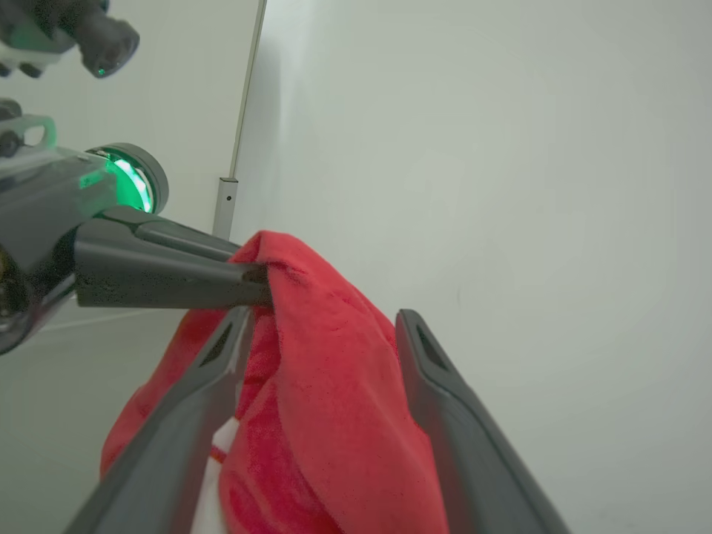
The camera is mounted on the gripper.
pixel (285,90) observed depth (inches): 28.9
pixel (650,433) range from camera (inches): 19.3
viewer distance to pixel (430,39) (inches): 27.4
